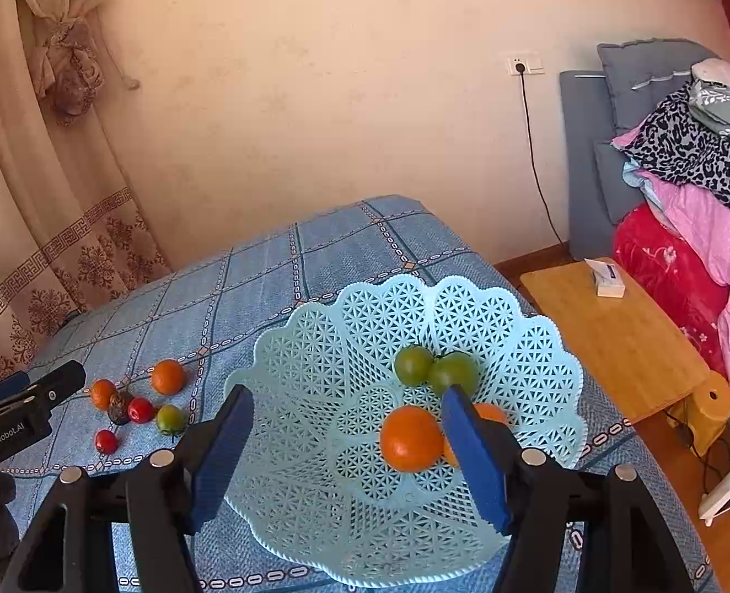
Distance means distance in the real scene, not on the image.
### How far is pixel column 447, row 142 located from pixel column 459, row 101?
About 6.5 in apart.

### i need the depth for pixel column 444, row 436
It's roughly 7.1 in from the lens.

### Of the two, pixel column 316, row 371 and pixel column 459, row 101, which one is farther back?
Looks like pixel column 459, row 101.

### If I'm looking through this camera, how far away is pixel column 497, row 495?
The depth is 2.7 in.

